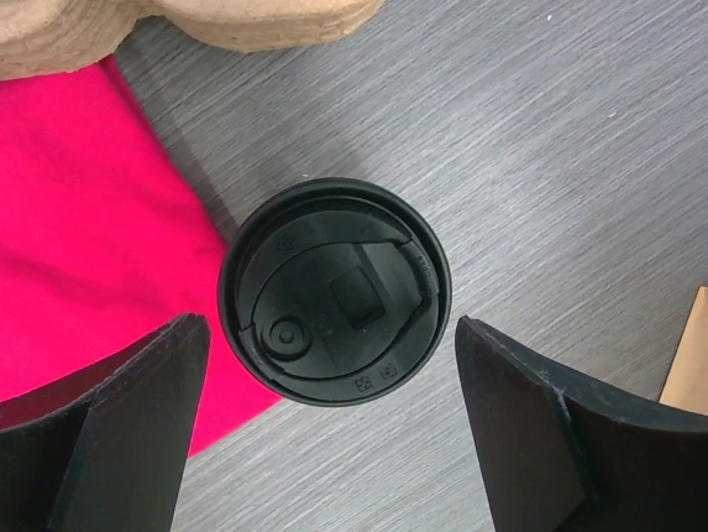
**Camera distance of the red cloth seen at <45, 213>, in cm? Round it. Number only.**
23

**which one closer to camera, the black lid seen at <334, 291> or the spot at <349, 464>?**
black lid seen at <334, 291>

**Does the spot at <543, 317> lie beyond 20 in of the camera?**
no

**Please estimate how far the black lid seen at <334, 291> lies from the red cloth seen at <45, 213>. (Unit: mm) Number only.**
159

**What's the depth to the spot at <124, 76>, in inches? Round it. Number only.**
10

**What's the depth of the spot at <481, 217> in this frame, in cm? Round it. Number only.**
28

